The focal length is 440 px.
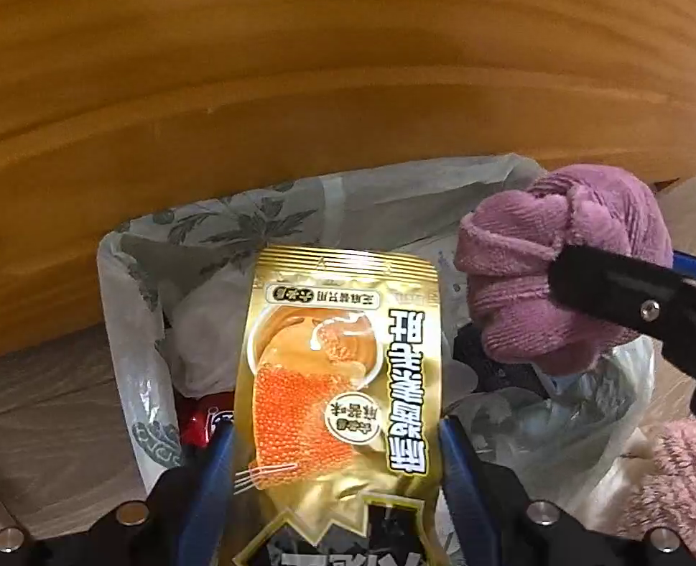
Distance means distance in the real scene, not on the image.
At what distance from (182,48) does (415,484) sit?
0.13 meters

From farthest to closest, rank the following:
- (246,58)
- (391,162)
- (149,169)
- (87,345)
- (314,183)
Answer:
(87,345)
(391,162)
(314,183)
(149,169)
(246,58)

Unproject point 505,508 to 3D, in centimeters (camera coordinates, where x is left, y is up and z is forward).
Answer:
(-3.1, -4.3, 7.4)

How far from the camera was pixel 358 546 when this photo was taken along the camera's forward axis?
0.09 meters

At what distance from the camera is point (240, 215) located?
18.8 cm

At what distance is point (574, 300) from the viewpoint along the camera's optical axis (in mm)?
108

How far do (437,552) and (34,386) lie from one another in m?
0.34

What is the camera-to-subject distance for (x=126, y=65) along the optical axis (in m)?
0.10

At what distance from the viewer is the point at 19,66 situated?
0.255 ft

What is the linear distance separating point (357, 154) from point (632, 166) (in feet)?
1.17

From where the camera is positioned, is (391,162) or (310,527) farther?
(391,162)

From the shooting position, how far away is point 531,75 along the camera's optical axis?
0.572ft

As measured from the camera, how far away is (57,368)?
296 mm

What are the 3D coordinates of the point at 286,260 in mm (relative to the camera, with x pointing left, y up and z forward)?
(19, 7, 138)

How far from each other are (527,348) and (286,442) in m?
0.07

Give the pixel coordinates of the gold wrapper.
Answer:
[340,481]

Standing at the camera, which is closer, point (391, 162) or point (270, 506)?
point (270, 506)

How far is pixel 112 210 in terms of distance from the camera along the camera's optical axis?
15.7 cm
